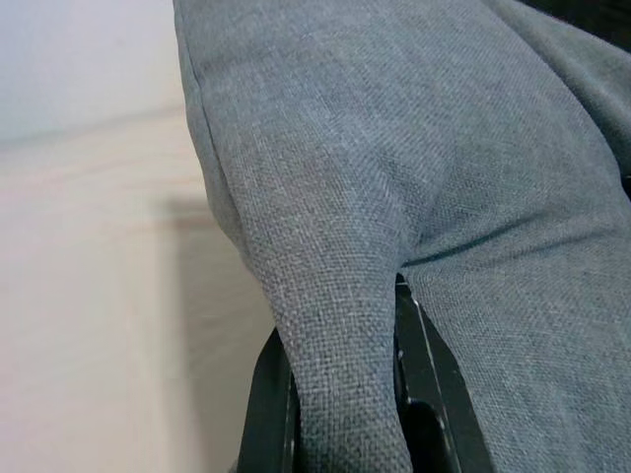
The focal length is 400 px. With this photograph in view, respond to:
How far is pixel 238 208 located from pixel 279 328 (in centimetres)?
2.9

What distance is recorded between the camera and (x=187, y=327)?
439 millimetres

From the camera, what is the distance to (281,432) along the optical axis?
0.06m

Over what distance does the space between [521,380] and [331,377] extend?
5.8 cm

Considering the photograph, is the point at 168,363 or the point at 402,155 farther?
the point at 168,363

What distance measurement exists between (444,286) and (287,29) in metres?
0.09

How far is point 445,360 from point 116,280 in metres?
0.50

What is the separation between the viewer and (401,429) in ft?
0.21

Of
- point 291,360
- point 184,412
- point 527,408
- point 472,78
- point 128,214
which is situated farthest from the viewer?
point 128,214

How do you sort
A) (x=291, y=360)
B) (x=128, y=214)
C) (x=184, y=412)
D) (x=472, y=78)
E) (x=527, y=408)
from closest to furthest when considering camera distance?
(x=291, y=360)
(x=527, y=408)
(x=472, y=78)
(x=184, y=412)
(x=128, y=214)

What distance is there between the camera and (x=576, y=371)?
0.10m

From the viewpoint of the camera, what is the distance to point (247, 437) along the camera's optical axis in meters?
0.06

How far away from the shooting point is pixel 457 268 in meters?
0.11

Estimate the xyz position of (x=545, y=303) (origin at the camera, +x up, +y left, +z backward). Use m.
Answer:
(-0.019, -0.063, -0.112)

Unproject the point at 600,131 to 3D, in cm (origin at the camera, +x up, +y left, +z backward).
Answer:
(3.9, -10.7, -15.3)

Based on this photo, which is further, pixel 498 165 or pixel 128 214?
pixel 128 214

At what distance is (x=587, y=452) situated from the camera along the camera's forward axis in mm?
93

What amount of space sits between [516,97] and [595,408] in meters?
0.09

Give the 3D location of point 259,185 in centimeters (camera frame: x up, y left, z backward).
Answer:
(1.0, 1.2, -8.4)

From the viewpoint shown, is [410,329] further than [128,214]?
No

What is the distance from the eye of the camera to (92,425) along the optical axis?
0.35m

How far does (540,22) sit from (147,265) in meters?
0.48

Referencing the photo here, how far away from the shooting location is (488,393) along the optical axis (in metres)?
0.09
